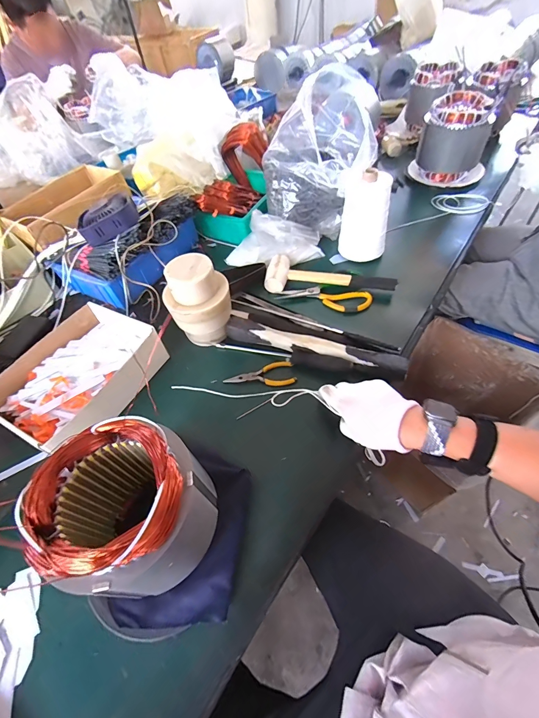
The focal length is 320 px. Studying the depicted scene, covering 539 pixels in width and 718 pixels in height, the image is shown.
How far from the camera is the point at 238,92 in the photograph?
4.746 feet

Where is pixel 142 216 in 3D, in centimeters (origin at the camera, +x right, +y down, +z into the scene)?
(-27.5, -30.8, 70.1)

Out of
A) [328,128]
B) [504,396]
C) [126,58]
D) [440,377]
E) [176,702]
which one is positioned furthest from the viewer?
[126,58]

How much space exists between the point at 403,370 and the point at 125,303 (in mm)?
562

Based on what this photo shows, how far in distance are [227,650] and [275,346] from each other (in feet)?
1.361

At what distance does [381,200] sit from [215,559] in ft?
2.249

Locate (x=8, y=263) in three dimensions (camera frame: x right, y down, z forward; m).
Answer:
(-0.574, -0.210, 0.714)

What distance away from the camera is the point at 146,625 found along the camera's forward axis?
36.1cm

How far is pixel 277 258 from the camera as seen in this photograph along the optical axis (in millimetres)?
691

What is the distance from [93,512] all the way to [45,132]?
129.9 centimetres

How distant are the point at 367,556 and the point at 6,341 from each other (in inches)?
31.60

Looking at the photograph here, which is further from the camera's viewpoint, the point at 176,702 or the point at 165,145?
the point at 165,145

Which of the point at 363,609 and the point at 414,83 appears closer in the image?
the point at 363,609

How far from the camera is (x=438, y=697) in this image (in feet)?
0.872

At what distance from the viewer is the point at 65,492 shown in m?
0.327

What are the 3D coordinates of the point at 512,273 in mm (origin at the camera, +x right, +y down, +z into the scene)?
(686, -241, 917)

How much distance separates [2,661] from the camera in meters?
0.361

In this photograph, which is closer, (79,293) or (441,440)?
(441,440)

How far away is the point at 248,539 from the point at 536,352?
100.0cm

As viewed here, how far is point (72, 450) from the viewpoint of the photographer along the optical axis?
32.6cm

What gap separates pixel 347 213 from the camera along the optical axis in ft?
2.290

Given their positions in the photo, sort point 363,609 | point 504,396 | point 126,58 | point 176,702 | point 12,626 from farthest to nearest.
point 126,58
point 504,396
point 363,609
point 12,626
point 176,702

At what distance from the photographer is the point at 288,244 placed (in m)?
0.723
